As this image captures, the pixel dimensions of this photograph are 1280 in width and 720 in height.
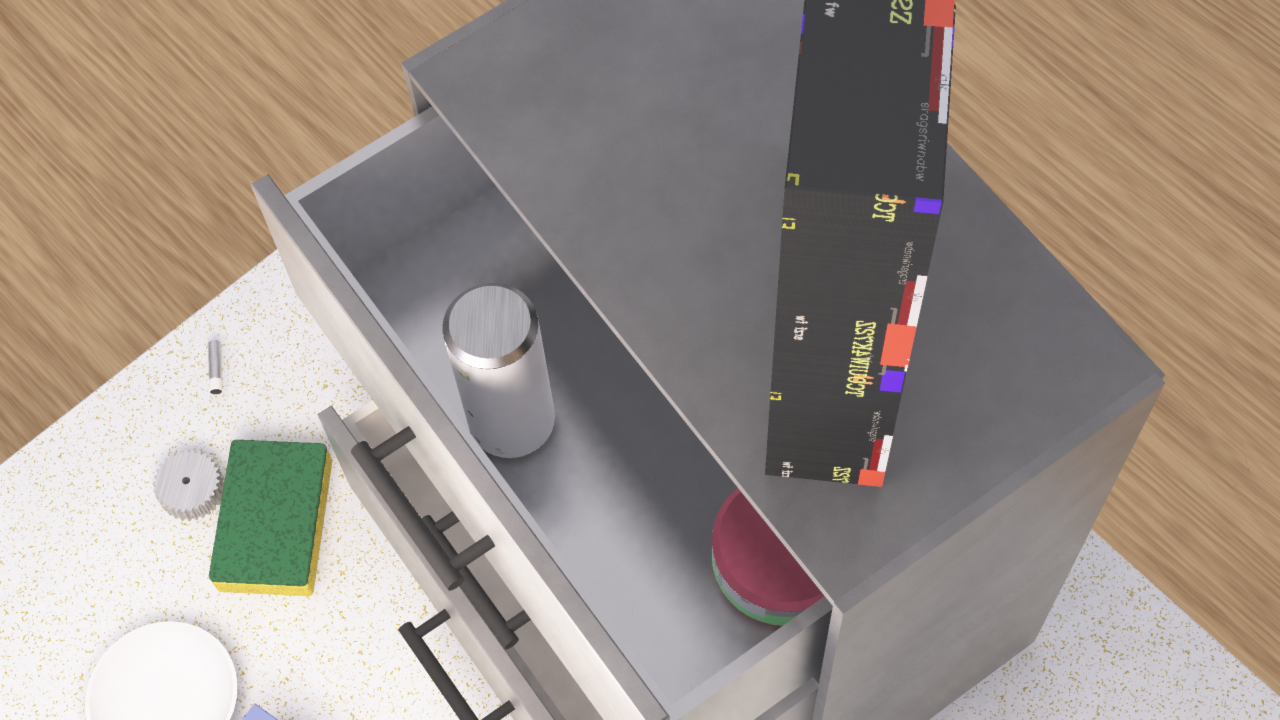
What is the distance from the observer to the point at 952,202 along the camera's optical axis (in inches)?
41.81

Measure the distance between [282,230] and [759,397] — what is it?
29.1 cm

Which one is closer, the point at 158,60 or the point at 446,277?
the point at 446,277

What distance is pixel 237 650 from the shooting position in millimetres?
1433

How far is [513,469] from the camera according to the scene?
45.58 inches

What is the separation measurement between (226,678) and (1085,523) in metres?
0.636

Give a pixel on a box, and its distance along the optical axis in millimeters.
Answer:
(856,230), 756 millimeters

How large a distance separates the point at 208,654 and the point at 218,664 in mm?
12

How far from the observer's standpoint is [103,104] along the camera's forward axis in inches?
96.09

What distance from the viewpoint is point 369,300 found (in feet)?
3.568

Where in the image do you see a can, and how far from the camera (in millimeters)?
(500, 369), 1046 millimeters

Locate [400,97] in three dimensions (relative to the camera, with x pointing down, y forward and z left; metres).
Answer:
(-0.334, 2.430, 0.304)

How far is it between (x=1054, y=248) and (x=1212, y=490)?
348 mm

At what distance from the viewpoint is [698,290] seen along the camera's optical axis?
41.07 inches

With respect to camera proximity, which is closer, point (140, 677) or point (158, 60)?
point (140, 677)

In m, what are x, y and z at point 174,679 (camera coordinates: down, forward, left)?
(0.237, 1.421, 0.346)

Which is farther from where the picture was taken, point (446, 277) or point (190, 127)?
point (190, 127)

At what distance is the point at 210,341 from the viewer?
5.038 ft

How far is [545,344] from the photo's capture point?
3.916ft
